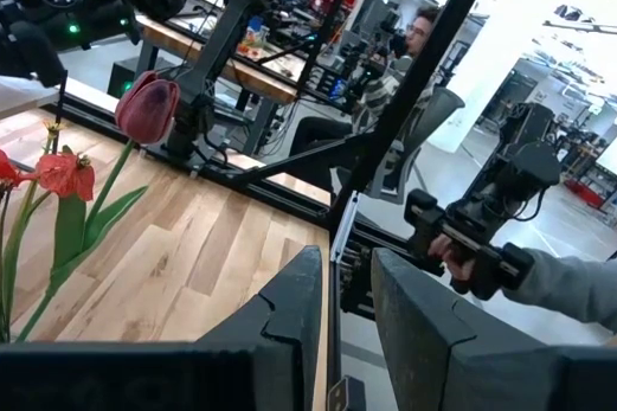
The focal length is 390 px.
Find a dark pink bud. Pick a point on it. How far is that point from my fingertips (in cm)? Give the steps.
Where the fingertips would meet: pixel (351, 268), depth ≈ 11.0 cm
Dark pink bud: pixel (148, 107), depth ≈ 25.8 cm
Ahead = object depth − fingertip depth = 25.8 − 11.0 = 14.8 cm
Right of the fingertips ≈ -12.4 cm
Down from the fingertips ≈ -8.3 cm
Total distance = √(ahead² + right² + down²) = √(14.8² + (-12.4)² + (-8.3)²) = 21.0 cm
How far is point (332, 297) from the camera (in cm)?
65.9
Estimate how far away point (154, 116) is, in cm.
26.5
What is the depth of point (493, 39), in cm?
470.1
